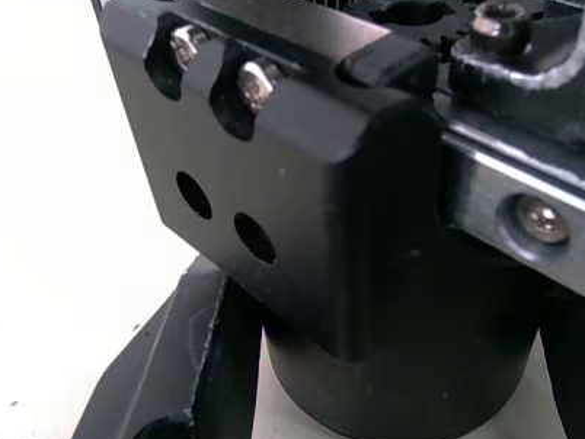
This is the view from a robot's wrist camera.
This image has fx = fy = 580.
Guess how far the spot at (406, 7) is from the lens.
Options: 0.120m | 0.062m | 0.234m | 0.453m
0.062m
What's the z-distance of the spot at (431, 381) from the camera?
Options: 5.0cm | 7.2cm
7.2cm
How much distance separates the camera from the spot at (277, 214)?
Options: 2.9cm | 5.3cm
5.3cm
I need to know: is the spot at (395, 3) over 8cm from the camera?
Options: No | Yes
No
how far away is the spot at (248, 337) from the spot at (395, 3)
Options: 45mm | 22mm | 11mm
45mm
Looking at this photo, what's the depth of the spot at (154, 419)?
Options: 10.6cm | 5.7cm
5.7cm
